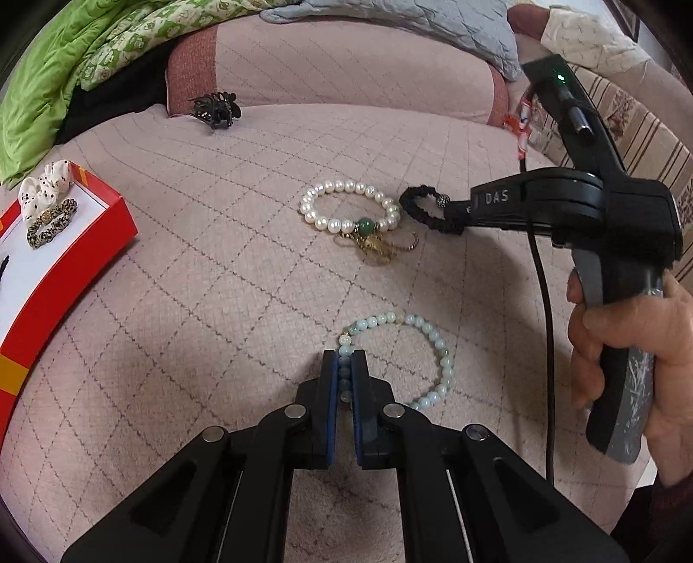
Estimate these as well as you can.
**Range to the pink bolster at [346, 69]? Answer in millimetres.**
About 361mm

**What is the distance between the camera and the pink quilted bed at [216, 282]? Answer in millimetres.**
About 139mm

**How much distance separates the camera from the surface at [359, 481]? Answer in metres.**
About 0.091m

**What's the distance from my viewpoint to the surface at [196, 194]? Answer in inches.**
About 7.1in

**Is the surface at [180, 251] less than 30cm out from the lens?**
Yes

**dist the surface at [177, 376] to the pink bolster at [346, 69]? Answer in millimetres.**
About 516mm

